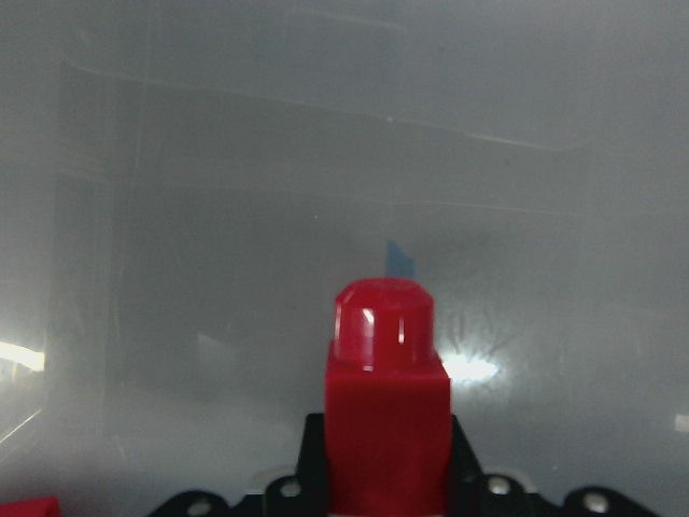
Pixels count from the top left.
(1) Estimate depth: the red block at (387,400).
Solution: Approximately 12.8cm.
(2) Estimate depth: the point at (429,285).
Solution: Approximately 16.9cm.
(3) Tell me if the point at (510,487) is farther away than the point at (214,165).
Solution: nope
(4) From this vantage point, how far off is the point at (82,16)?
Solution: 15.0cm.
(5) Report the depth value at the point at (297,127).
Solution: About 16.0cm.
